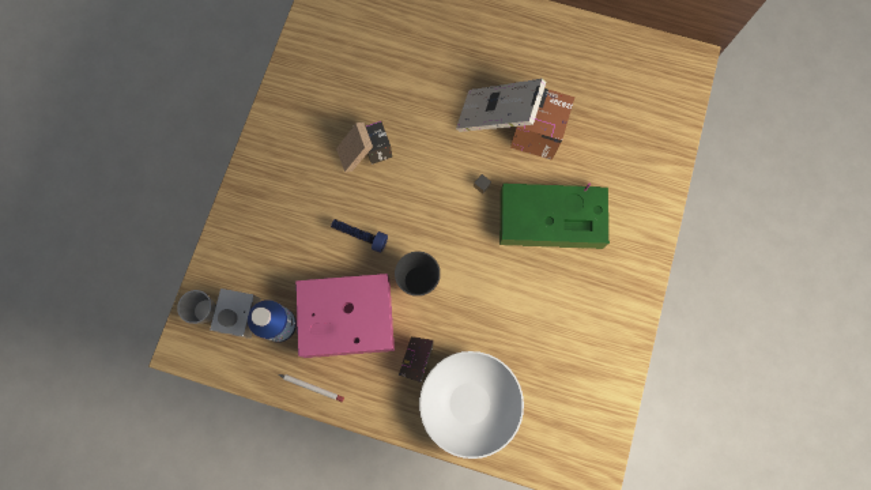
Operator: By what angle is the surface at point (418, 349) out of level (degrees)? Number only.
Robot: 63
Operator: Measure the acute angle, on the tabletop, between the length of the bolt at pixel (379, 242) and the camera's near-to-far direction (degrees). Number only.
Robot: 69
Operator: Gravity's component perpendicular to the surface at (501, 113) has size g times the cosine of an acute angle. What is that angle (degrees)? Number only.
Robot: 44
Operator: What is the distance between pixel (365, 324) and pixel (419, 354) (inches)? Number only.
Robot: 4
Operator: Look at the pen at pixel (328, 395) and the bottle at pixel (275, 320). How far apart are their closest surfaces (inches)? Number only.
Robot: 2
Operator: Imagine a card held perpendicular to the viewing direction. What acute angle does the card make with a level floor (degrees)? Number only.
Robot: 13
